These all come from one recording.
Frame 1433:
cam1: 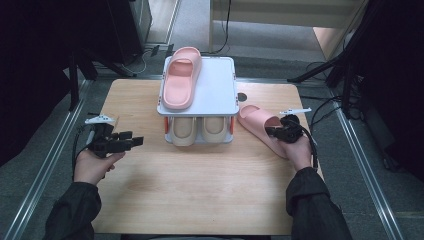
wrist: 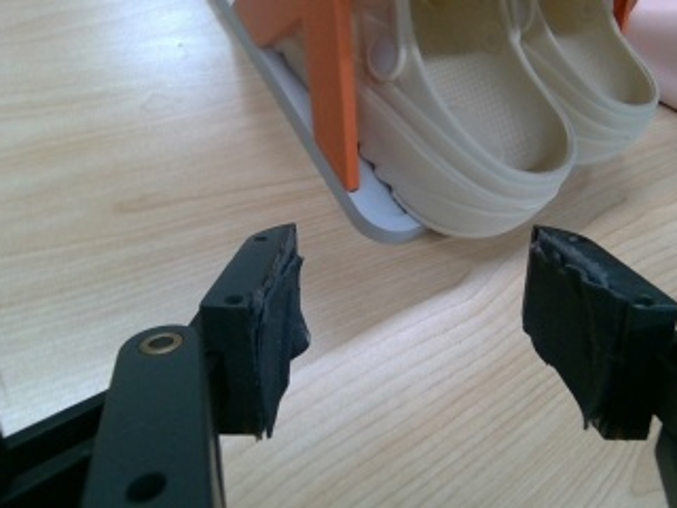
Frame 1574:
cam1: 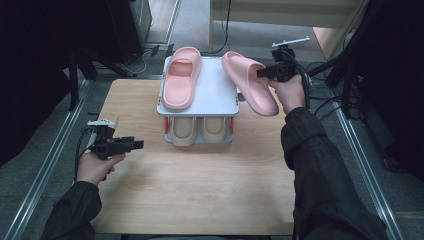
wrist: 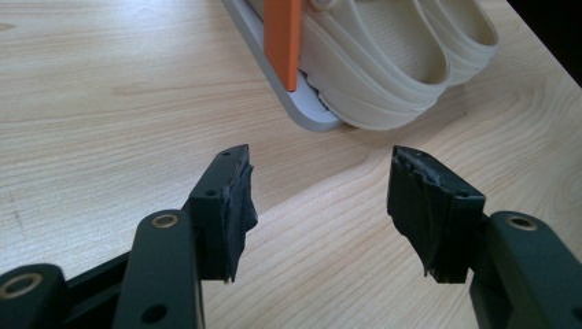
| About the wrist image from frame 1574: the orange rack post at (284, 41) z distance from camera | 19.3 cm |
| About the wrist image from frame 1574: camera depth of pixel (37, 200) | 13.5 cm |
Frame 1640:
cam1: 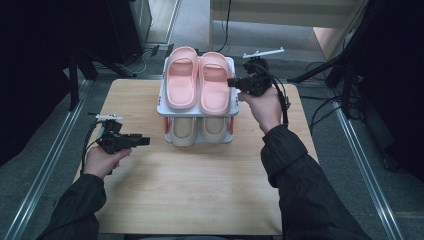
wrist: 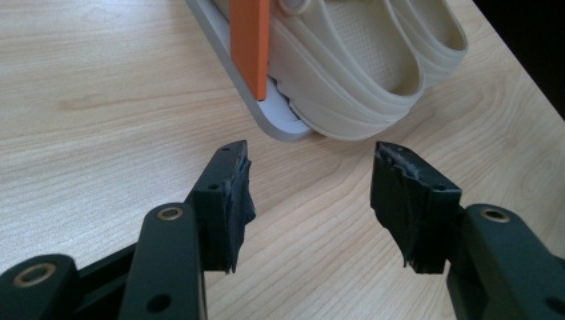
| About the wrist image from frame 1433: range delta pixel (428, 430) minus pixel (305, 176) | -5.1 cm |
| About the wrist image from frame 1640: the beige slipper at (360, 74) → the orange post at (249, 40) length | 6.9 cm |
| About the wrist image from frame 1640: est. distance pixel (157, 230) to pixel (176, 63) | 15.4 cm |
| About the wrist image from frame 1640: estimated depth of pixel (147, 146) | 16.0 cm |
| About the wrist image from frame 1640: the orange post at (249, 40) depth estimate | 17.4 cm |
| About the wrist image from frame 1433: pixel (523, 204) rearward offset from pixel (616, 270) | 12.7 cm |
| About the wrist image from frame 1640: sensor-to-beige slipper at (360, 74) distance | 16.4 cm |
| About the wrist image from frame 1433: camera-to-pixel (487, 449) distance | 20.0 cm |
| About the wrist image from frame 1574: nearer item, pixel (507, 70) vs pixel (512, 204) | pixel (512, 204) |
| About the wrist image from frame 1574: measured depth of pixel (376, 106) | 19.2 cm |
